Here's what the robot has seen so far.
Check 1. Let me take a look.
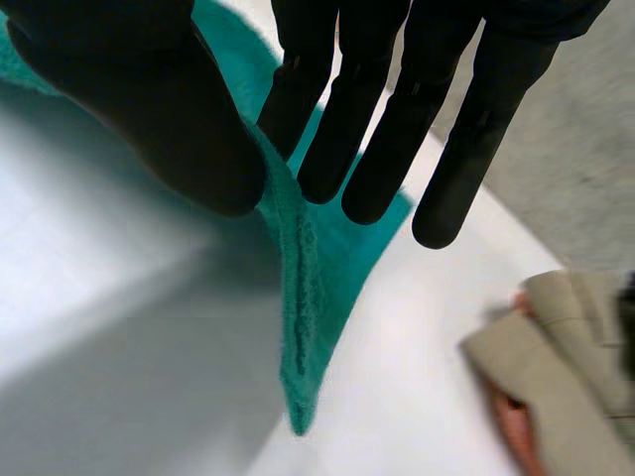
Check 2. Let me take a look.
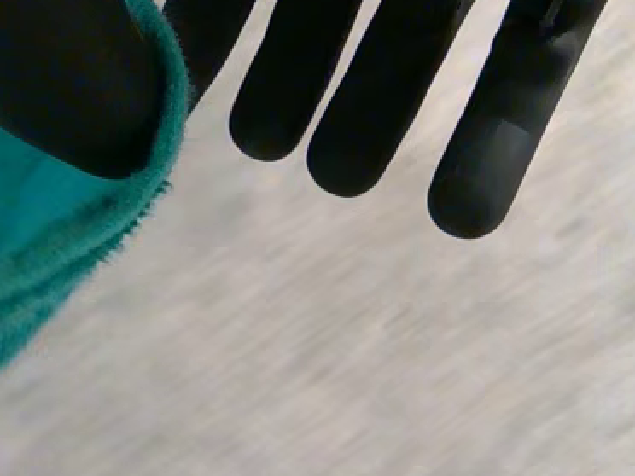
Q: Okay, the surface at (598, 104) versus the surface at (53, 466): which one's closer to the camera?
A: the surface at (53, 466)
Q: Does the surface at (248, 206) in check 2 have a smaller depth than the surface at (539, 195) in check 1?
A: yep
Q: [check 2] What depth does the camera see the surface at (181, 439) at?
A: 47.4 centimetres
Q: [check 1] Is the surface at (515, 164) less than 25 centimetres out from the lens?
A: nope
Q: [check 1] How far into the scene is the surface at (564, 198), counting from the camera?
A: 55.7 centimetres
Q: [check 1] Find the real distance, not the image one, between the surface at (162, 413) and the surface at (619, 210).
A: 60.7 centimetres
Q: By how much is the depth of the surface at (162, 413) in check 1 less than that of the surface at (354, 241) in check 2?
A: 34.5 centimetres
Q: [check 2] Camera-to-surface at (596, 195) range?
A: 53.7 centimetres
